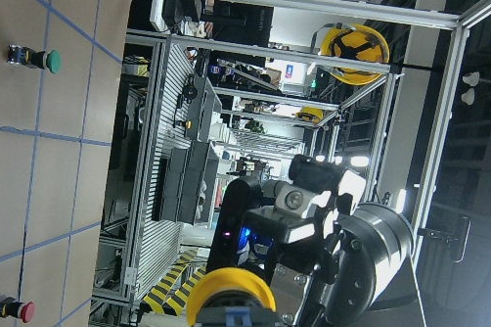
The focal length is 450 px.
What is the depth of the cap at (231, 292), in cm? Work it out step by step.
True size ≈ 3.5 cm
Opposite edges: (187, 302), (267, 285)
Apparent size = √((267 − 187)² + (302 − 285)²) = 82 px
Depth = focal length × true size / apparent size = 450 × 3.5 / 82 = 19.2 cm
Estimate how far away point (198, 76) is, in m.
2.39
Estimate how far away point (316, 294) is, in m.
0.24
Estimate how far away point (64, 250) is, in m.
1.14
